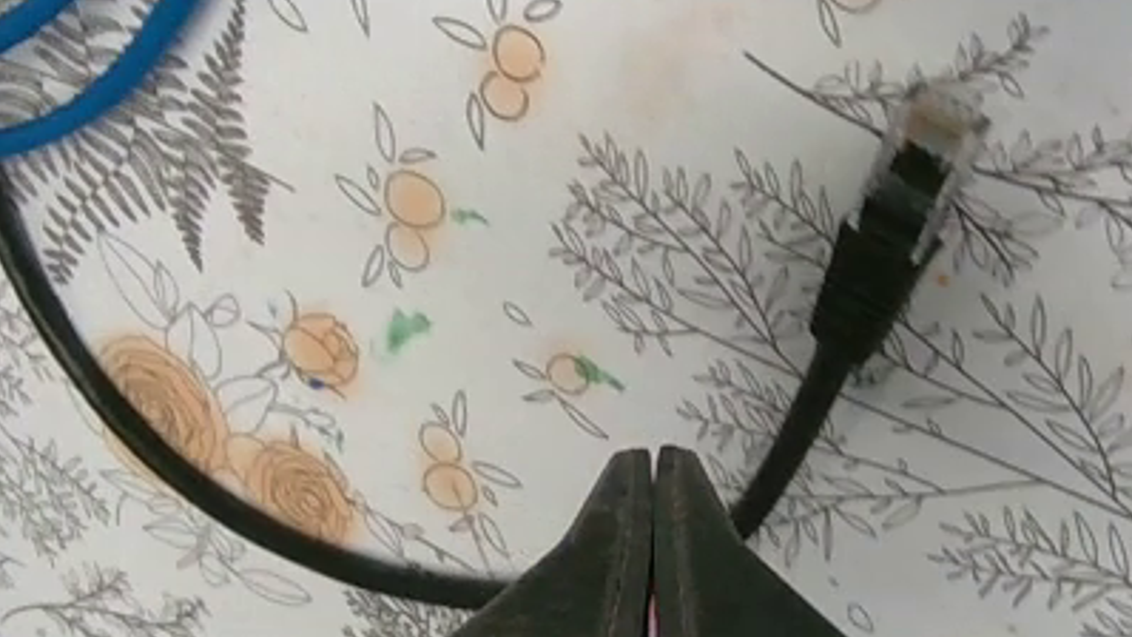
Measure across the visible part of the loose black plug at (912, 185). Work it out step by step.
Real span ≈ 4.4 cm
Endpoints: (835, 357), (959, 83)
Apparent span = √((959 − 835)² + (357 − 83)²) = 301 px
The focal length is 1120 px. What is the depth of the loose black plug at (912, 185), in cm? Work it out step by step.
Depth = focal length × real span ÷ apparent span = 1120 × 4.4 ÷ 301 = 16.4 cm
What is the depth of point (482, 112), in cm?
19.4
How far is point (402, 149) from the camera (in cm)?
20.3
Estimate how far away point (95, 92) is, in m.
0.22
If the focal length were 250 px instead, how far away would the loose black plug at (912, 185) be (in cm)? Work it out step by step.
Depth = focal length × real span ÷ apparent span = 250 × 4.4 ÷ 301 = 3.7 cm
